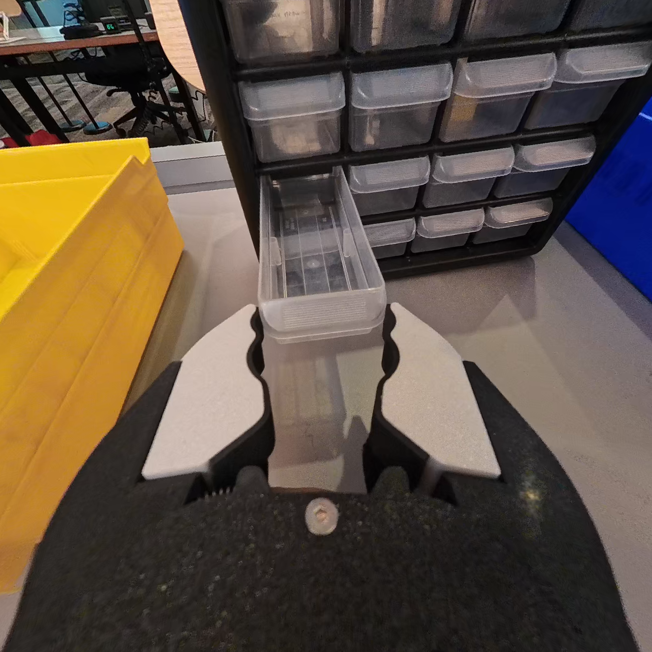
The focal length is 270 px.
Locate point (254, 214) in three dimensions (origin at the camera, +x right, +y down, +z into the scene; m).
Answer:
(-0.048, -0.075, 0.184)

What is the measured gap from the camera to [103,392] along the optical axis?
17.8 centimetres

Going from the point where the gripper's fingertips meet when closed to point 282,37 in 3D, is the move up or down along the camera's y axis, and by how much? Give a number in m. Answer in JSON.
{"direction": "up", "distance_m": 0.128}

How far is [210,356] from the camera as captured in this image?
9.2 centimetres

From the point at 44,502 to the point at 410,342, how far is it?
193mm

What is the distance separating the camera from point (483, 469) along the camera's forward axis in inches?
2.36

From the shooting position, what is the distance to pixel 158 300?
24.8 cm

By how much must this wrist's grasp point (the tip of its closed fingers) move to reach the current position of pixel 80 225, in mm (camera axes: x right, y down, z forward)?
(-143, -50, 18)

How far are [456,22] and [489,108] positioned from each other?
4.9 cm

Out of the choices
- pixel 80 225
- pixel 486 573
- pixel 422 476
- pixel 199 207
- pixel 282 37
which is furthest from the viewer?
pixel 199 207

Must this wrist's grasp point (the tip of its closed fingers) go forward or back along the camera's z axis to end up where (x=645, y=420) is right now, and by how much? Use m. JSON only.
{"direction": "forward", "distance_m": 0.034}

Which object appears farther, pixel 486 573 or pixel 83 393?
pixel 83 393

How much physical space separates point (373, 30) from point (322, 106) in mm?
40

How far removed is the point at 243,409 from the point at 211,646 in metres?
0.043

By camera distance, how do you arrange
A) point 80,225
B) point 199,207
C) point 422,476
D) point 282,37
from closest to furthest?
point 422,476 < point 282,37 < point 80,225 < point 199,207

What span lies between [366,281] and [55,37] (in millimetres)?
2629

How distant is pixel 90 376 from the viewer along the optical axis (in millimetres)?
168

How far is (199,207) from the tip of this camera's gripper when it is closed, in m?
0.314

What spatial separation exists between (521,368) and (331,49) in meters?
0.232

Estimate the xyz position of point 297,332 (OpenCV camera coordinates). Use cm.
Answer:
(-1.3, 0.3, 11.9)

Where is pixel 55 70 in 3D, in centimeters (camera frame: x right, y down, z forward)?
(-158.2, -149.3, 159.8)

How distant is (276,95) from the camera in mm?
142

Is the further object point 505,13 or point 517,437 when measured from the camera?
point 505,13

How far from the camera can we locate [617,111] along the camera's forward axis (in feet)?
0.580

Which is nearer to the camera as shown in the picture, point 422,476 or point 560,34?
point 422,476

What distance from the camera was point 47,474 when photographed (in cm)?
13.8

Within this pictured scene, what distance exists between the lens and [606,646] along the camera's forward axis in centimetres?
3.9
